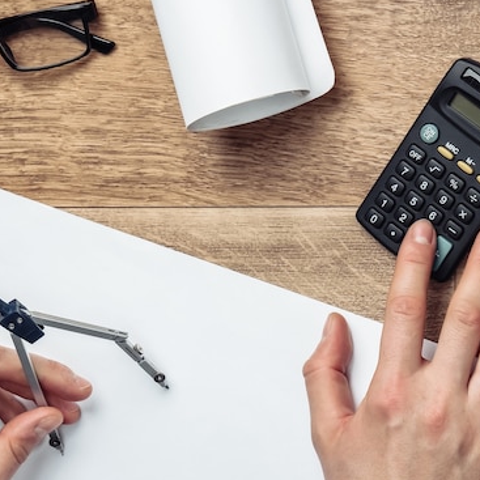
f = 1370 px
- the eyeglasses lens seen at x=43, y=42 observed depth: 71.9 centimeters
